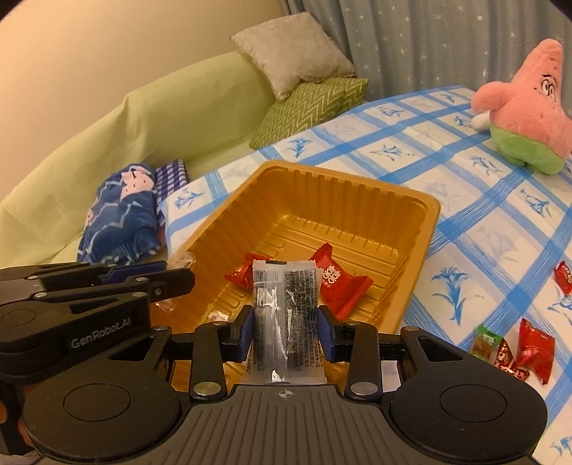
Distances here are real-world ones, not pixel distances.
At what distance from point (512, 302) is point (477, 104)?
307mm

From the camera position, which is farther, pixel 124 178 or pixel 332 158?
pixel 124 178

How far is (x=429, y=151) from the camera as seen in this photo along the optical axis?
378mm

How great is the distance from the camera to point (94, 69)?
0.837 m

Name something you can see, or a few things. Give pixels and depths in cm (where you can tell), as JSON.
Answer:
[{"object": "ribbed orange plastic tray", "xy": [424, 228], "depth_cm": 20.8}, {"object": "clear black-speckled packet", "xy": [286, 314]}]

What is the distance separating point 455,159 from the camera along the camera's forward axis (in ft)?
1.149

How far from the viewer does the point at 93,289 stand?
10.6cm

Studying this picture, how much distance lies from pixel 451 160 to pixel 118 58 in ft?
4.743

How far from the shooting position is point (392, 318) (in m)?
0.166

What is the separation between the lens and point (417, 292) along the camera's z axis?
0.787 feet

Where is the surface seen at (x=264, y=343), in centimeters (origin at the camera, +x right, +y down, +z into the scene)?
(-1.1, 4.9, 13.1)

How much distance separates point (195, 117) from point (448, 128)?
39.87 inches

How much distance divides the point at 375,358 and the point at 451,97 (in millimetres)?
725

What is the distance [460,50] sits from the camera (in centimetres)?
50.9

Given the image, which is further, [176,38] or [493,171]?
[176,38]

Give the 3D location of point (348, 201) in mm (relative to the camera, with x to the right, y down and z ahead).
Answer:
(68, -50, 283)

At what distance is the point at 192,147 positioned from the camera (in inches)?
44.03

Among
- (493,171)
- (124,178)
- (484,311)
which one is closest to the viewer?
(484,311)
